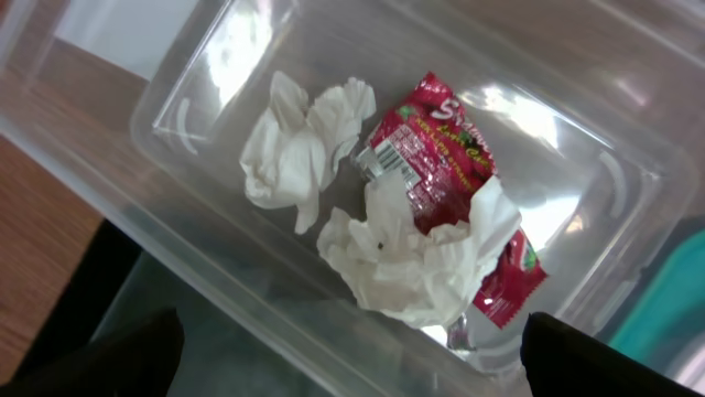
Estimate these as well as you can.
[request] The point at (176, 240) is it farther from camera than the point at (342, 186)? Answer yes or no.
[reply] no
[request] Taking depth into account, what's the distance between the point at (581, 199) and the point at (372, 153)? A rough figure will do. Say it as you would aloud.
[reply] five inches
[request] please estimate depth for the point at (40, 160)
A rough figure will do. Say it as you would aloud.
[reply] six inches
